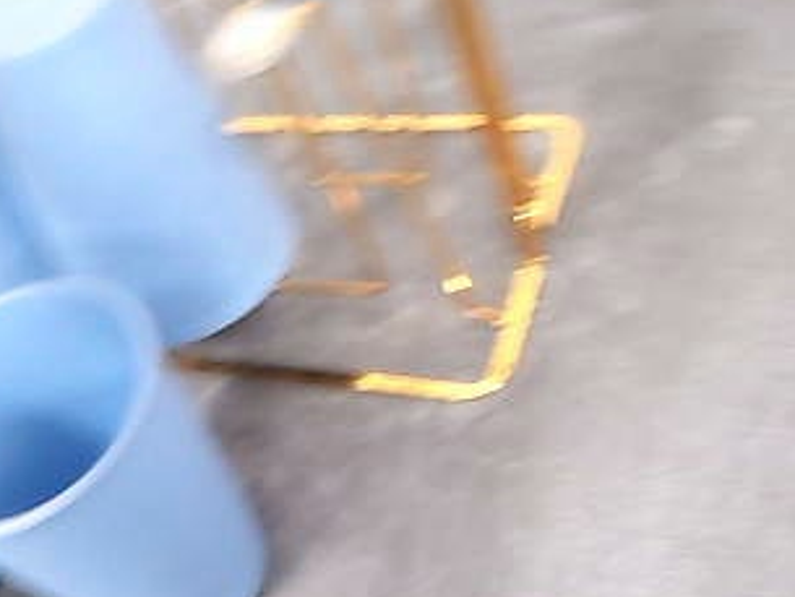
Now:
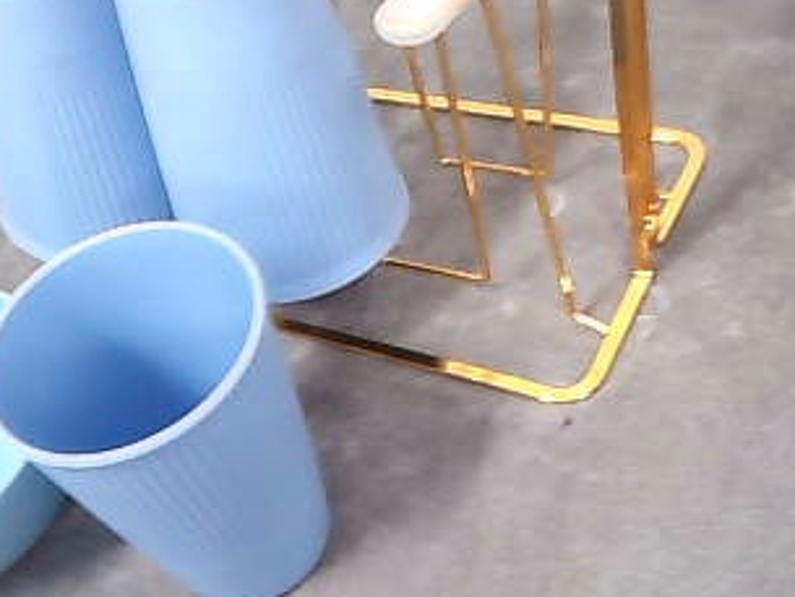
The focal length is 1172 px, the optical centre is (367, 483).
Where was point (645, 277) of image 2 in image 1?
[538, 264]
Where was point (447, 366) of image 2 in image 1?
[359, 380]
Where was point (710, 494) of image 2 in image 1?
[627, 465]
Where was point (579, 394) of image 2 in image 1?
[490, 388]
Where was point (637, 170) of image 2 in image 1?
[507, 162]
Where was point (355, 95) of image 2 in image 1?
[219, 129]
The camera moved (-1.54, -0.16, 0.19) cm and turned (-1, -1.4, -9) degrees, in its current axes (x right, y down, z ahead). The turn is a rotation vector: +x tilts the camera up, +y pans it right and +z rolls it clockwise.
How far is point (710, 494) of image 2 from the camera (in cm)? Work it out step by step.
In image 1: (627, 465)
Lens distortion: small
With the camera's turn undone = (627, 465) rotated by (1, 1.4, 9) degrees = (658, 488)
Disparity in x = 658 - 710 = -52 px
Pixels from centre = 658 - 367 = 291 px
Depth = (focal length * move right - pixels from centre * move ahead) / disparity = (1172 * (-1.54) - 291 * 0.19) / (-52) = (-1804.88 - 55.29) / (-52) = -1860.17 / (-52) = 35.8 cm
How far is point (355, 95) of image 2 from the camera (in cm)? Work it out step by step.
In image 1: (219, 129)
Lens distortion: small
With the camera's turn undone = (219, 129) rotated by (1, 1.4, 9) degrees = (306, 91)
Disparity in x = 306 - 355 = -49 px
Pixels from centre = 306 - 367 = -61 px
Depth = (focal length * move right - pixels from centre * move ahead) / disparity = (1172 * (-1.54) - (-61) * 0.19) / (-49) = (-1804.88 - (-11.59)) / (-49) = -1793.29 / (-49) = 36.6 cm
